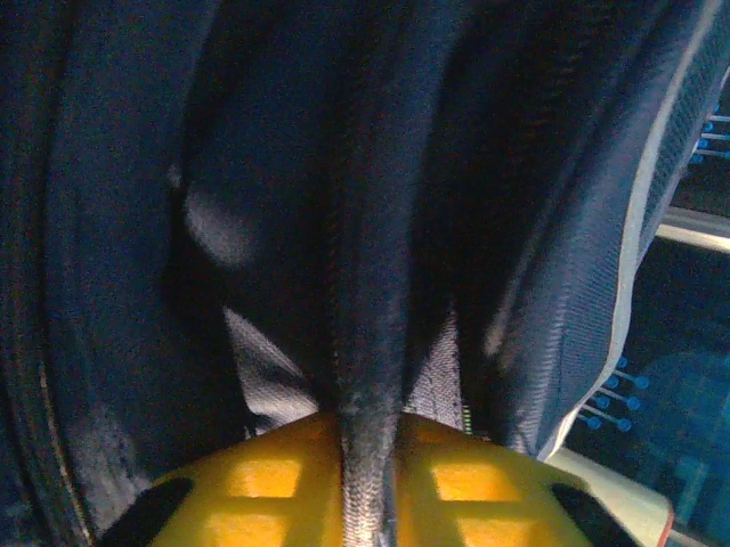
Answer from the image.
How far from the camera would you say the spot at pixel [387, 127] is? Measure in mm. A rough figure will do. Use a full sentence.
The camera sees the spot at pixel [387, 127] at a depth of 71 millimeters.

Of the spot at pixel [346, 349] and the spot at pixel [615, 514], which lies nearer to the camera? Use a full sentence.
Of the spot at pixel [346, 349] and the spot at pixel [615, 514], the one in front from the camera's view is the spot at pixel [346, 349].

How far is the spot at pixel [383, 218] from where the picture was taken? Measure in mm. A rough figure will do. Use a full sentence.
Looking through the camera, the spot at pixel [383, 218] is about 73 millimeters away.

Tell me the distance from the viewpoint to the spot at pixel [355, 385]. Measure in mm. A rough figure will do. Use a full sentence.
The scene depth at the spot at pixel [355, 385] is 77 millimeters.

Let me know the depth of the spot at pixel [471, 321]. Measure in mm. A rough figure will do. Use a full sentence.
Looking through the camera, the spot at pixel [471, 321] is about 87 millimeters away.

What depth does the camera see the spot at pixel [372, 164] at? Measure in mm. A rough figure will do. Use a full sentence.
The spot at pixel [372, 164] lies at roughly 72 millimeters from the camera.

